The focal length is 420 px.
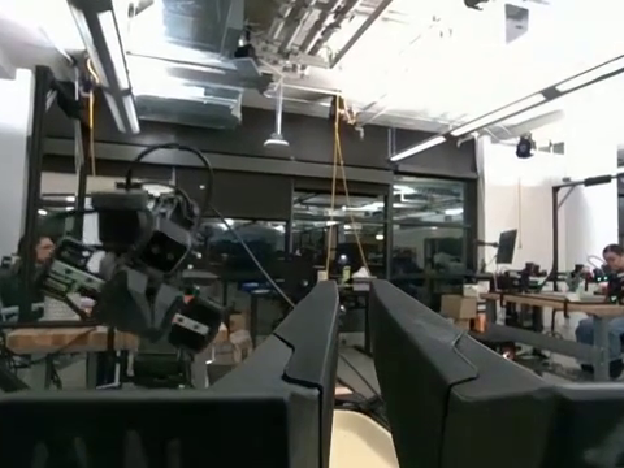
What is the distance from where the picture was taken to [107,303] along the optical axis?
0.387 metres

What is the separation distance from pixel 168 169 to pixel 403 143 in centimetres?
299.9

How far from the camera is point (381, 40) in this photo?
3.684m

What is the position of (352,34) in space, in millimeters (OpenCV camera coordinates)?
(347, -1687, 3549)

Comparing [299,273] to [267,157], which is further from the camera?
[267,157]

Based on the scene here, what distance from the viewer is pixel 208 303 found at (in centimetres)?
47.7

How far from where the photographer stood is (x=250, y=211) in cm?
516.0

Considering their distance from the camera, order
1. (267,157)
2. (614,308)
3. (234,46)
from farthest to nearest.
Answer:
(267,157), (234,46), (614,308)

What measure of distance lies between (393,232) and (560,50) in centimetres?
276.9

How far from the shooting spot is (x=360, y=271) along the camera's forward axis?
209.65 inches

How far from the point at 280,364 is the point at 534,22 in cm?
339.5

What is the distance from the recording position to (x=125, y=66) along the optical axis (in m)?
3.336

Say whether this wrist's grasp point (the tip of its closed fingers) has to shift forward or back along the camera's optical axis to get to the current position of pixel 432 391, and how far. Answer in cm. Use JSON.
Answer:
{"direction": "back", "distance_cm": 4.4}

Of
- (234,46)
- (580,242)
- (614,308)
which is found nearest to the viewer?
(614,308)

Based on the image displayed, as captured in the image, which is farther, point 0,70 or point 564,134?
point 564,134

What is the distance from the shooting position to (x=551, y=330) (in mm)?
3443

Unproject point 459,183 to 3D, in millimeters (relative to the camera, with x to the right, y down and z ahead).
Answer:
(2017, -685, 5728)

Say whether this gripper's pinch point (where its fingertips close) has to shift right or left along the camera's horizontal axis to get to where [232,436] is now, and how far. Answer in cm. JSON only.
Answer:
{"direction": "left", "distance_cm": 2.0}

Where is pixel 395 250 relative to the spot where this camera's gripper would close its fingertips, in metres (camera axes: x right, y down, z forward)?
(1.077, 0.192, 5.376)

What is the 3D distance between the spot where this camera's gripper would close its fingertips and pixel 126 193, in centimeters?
43.0

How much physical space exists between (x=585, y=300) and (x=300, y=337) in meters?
3.600

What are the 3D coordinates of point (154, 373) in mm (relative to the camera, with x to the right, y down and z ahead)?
(-271, 240, 735)

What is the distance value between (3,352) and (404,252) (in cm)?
458.3

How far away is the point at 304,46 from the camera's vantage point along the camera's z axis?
146.86 inches

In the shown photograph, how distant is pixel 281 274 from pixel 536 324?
2.504 meters

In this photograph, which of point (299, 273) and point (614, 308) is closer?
point (614, 308)

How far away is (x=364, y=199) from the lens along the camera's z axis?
5.464 metres
